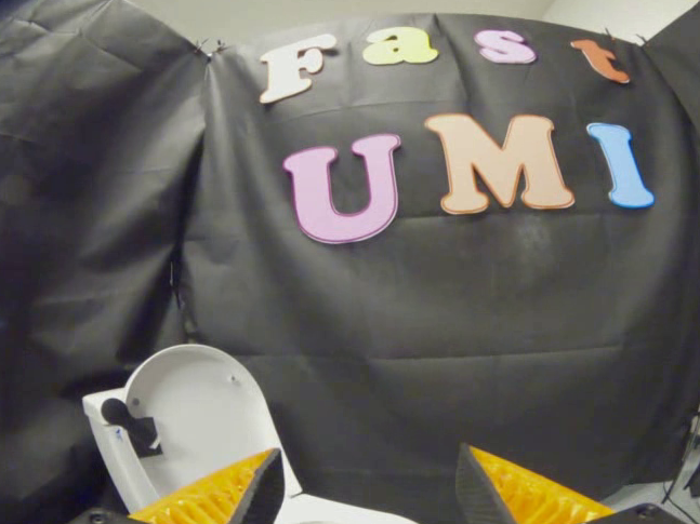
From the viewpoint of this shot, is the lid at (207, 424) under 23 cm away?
no
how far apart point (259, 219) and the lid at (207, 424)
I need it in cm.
58.3
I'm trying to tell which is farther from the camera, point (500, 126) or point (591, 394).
point (500, 126)
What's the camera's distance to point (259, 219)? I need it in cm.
90.7
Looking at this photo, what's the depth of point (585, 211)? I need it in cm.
71.5
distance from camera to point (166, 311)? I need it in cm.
84.2
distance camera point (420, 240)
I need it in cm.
79.6
